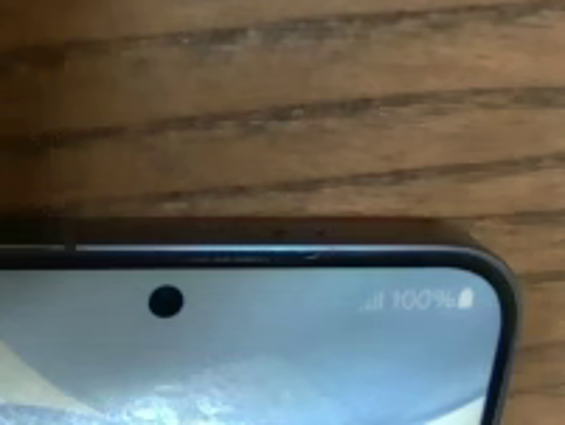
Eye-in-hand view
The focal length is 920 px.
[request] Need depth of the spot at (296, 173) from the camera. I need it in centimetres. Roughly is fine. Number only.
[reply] 9
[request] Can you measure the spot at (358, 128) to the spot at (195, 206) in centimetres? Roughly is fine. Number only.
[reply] 2
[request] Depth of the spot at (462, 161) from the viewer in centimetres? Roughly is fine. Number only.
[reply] 10
